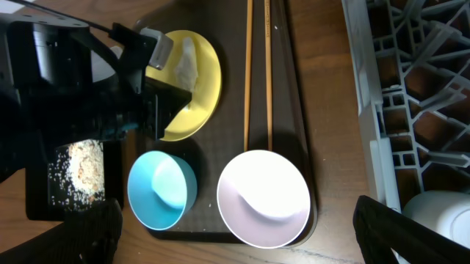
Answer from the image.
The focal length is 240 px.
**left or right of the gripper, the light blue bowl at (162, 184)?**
left

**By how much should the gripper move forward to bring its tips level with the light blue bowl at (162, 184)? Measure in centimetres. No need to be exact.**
27

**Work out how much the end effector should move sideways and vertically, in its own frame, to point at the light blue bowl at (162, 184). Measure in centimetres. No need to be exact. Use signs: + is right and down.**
-12, 19

